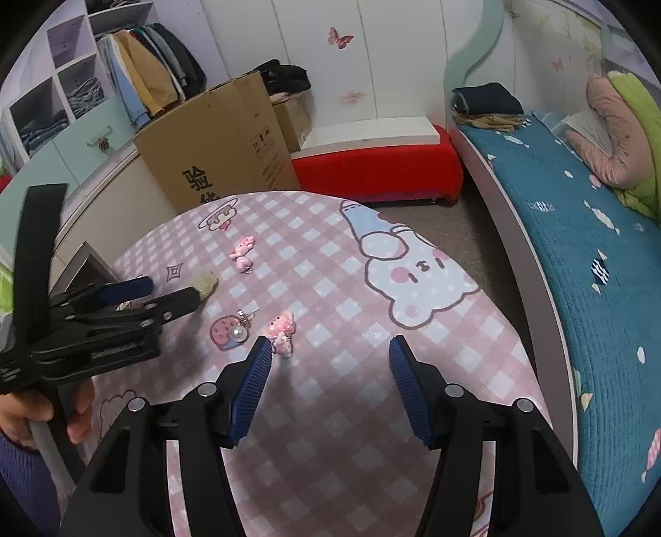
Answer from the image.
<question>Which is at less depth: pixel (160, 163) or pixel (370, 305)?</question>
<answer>pixel (370, 305)</answer>
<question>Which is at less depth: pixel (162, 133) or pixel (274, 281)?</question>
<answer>pixel (274, 281)</answer>
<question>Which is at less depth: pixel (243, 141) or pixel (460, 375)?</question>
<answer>pixel (460, 375)</answer>
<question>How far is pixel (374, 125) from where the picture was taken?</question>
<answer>111.6cm</answer>
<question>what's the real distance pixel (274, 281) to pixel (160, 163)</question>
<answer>90.1cm</answer>
